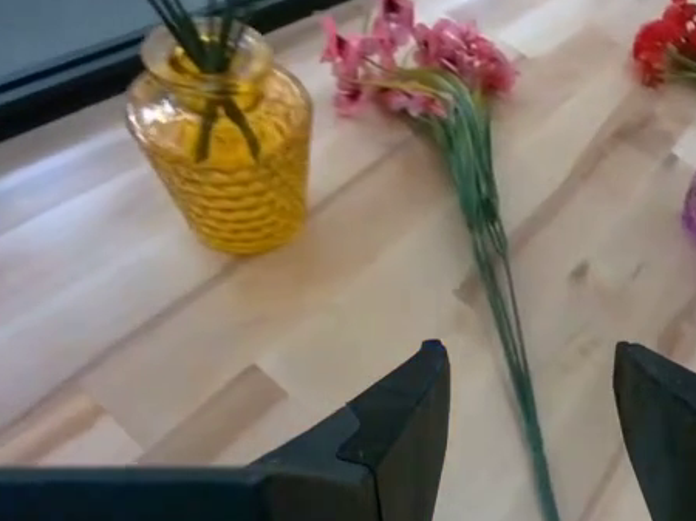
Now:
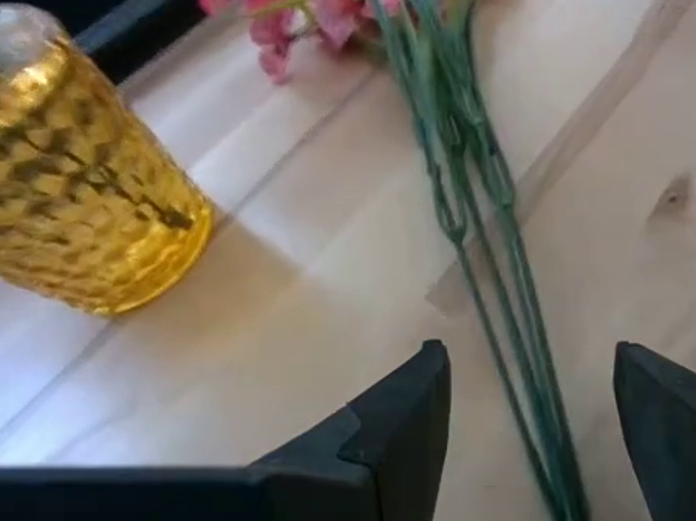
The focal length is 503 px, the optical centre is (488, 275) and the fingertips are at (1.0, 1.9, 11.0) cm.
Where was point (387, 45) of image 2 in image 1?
[435, 126]
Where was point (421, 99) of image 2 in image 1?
[460, 173]
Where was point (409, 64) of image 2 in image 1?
[450, 147]
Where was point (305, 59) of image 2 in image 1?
[365, 108]
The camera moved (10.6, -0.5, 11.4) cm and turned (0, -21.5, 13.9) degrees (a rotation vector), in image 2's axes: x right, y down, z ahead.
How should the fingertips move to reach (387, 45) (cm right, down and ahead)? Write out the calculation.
In image 1: (435, 126)
Lens distortion: small
Corrected for the turn = (435, 126) rotated by (0, 21.5, -13.9) degrees = (590, 117)
Disparity in x = 590 − 387 = 203 px
Pixels from centre = 590 − 488 = 102 px
Depth = (focal length × move right − pixels from centre × move ahead) / disparity = (503 × 10.6 − 102 × 11.4) / 203 = (5331.8 − 1162.8) / 203 = 4169 / 203 = 20.5 cm
Right of the camera = (x − centre x) × depth / focal length = (387 − 488) × 20.5 / 503 = -4.1 cm
Down from the camera = (y − centre y) × depth / focal length = (45 − 275) × 20.5 / 503 = -9.4 cm
Offset = (right, down, depth) − fingertips = (-4.1, -9.4, 20.5) − (1.0, 1.9, 11.0) = (-5.1, -11.3, 9.5) cm
If I closed now, would that point be between the fingertips? no
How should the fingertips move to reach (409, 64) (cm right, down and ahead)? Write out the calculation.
In image 1: (450, 147)
Lens distortion: small
Corrected for the turn = (450, 147) rotated by (0, 21.5, -13.9) degrees = (610, 133)
Disparity in x = 610 − 409 = 201 px
Pixels from centre = 610 − 488 = 122 px
Depth = (focal length × move right − pixels from centre × move ahead) / disparity = (503 × 10.6 − 122 × 11.4) / 201 = (5331.8 − 1390.8) / 201 = 3941 / 201 = 19.6 cm
Right of the camera = (x − centre x) × depth / focal length = (409 − 488) × 19.6 / 503 = -3.1 cm
Down from the camera = (y − centre y) × depth / focal length = (64 − 275) × 19.6 / 503 = -8.2 cm
Offset = (right, down, depth) − fingertips = (-3.1, -8.2, 19.6) − (1.0, 1.9, 11.0) = (-4.1, -10.1, 8.6) cm
If I closed now, would that point be between the fingertips? no
